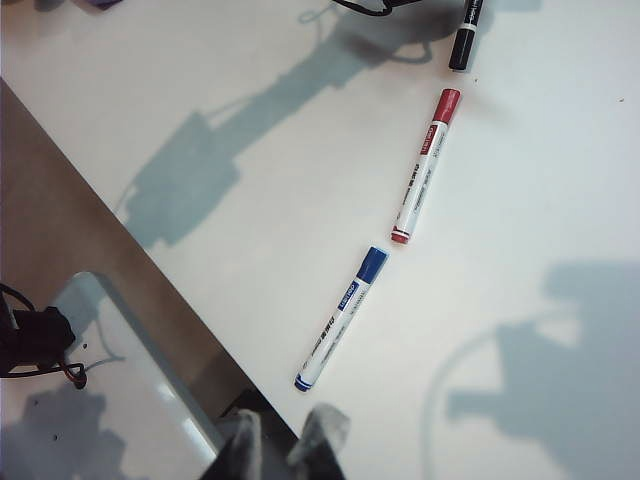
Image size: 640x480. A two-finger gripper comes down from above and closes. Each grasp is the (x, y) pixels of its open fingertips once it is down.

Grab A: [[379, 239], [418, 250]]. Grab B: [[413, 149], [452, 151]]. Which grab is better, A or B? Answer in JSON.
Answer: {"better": "B", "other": "slips"}

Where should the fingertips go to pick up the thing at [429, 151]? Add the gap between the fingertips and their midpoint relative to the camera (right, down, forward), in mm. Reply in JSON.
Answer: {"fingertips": [[406, 163], [445, 173]], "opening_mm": 36, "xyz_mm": [91, -64, 413]}

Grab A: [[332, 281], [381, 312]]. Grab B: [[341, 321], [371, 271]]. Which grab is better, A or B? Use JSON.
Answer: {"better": "A", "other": "too_narrow"}

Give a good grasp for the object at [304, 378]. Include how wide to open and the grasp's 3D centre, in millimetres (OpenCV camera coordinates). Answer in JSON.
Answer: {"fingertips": [[325, 309], [358, 331]], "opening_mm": 37, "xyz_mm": [14, 75, 416]}

